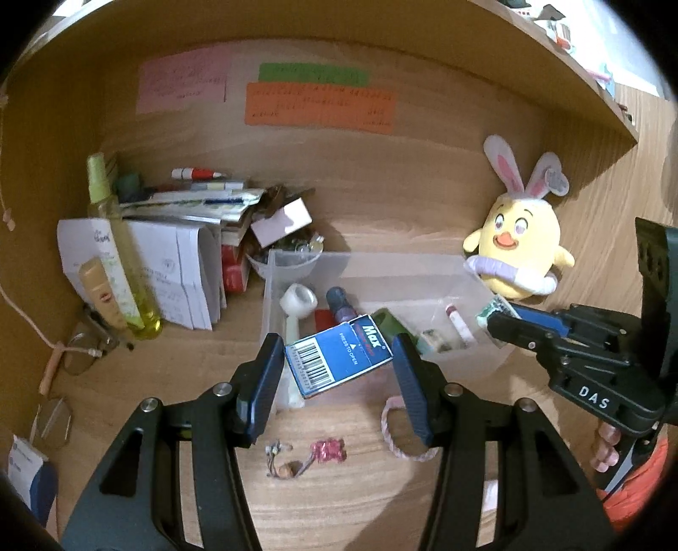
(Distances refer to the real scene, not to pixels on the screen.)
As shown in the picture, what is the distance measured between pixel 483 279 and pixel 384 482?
351mm

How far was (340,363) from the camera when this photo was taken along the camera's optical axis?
115 millimetres

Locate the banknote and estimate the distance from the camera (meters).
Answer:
(491, 308), 0.167 meters

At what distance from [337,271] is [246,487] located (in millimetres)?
256

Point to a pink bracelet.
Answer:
[402, 444]

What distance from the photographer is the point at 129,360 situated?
0.218 metres

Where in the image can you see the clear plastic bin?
[381,257]

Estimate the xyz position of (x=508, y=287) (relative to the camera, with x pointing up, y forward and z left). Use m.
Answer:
(-0.020, 0.347, -0.266)

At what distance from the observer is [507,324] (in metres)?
0.148

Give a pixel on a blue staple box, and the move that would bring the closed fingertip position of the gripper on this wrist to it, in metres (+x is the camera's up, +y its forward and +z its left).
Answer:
[347, 356], offset (-0.004, -0.014, -0.004)

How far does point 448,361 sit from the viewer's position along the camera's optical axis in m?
0.200

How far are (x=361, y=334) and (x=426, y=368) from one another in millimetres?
41

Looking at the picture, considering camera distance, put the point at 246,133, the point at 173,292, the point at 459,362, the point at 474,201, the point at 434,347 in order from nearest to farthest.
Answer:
1. the point at 459,362
2. the point at 173,292
3. the point at 434,347
4. the point at 246,133
5. the point at 474,201

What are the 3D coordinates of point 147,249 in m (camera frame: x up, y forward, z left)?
(0.026, 0.216, 0.198)

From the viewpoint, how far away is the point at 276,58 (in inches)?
9.77

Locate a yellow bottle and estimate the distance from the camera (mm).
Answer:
[123, 271], 197 mm

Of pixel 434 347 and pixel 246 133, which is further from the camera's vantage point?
pixel 246 133

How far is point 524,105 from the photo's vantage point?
0.305m

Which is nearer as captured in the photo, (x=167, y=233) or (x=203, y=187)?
(x=167, y=233)

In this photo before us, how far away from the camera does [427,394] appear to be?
0.075 metres

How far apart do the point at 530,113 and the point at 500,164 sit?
14.4 cm

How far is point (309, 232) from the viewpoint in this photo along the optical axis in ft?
1.214

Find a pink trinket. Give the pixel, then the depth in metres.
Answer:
(329, 450), 0.187 metres
